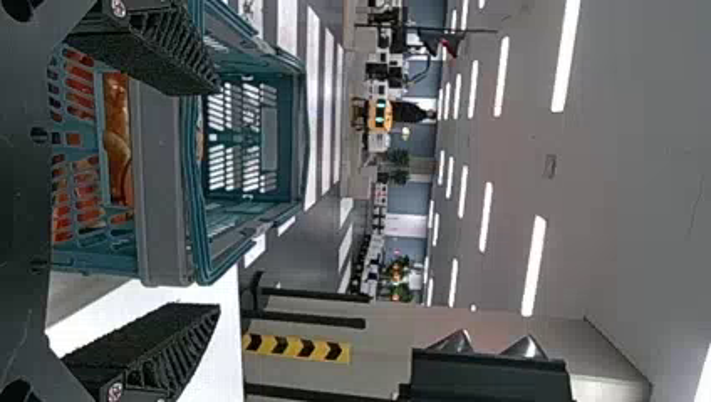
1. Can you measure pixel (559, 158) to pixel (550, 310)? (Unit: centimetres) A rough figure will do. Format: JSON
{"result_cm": 157}
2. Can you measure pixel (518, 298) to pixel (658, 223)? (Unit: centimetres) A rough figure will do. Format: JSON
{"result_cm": 252}
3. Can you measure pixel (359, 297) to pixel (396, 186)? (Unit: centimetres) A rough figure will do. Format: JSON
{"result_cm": 975}
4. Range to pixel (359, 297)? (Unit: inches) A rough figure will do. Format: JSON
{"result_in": 112}
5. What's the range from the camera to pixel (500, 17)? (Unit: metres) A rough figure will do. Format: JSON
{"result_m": 6.26}
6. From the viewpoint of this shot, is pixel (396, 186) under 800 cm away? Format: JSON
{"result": false}
